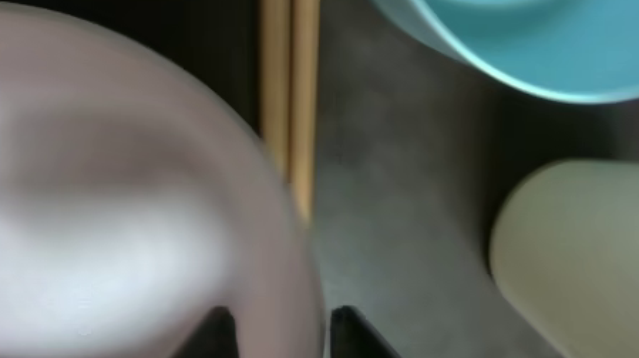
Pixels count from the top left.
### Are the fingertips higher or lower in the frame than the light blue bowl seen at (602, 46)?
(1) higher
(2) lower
2

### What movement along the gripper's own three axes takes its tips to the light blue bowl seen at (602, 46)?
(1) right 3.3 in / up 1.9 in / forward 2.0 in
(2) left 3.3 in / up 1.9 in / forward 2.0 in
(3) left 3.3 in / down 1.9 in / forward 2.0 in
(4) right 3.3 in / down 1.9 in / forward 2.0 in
1

